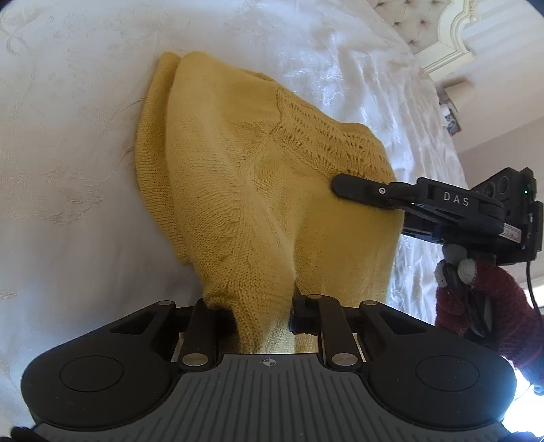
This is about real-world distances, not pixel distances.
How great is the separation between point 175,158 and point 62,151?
0.225ft

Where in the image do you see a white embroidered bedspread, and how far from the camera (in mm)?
[68,135], 102 mm

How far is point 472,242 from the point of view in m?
0.167

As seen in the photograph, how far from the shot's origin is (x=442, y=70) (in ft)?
3.863

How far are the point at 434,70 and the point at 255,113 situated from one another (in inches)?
71.76

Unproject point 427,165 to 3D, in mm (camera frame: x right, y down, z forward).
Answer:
(386, -153, 520)

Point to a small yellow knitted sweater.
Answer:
(237, 177)

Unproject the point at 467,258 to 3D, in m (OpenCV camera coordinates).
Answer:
(0.176, 0.027, 0.175)

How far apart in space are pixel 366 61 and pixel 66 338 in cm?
68.3

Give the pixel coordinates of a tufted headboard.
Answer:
(408,24)

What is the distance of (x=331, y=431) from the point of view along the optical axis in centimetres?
3.8

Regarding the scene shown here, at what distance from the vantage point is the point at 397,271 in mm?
290

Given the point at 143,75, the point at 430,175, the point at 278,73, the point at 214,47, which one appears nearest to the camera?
the point at 143,75

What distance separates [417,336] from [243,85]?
19.4 centimetres

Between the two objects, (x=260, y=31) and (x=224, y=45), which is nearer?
(x=224, y=45)

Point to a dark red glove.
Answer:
(507, 306)

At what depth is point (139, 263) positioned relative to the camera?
12.1 centimetres

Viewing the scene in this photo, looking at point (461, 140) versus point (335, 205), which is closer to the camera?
point (335, 205)

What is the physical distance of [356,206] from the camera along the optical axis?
0.197 metres

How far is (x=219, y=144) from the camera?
13.9cm

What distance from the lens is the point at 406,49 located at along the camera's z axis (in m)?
0.897
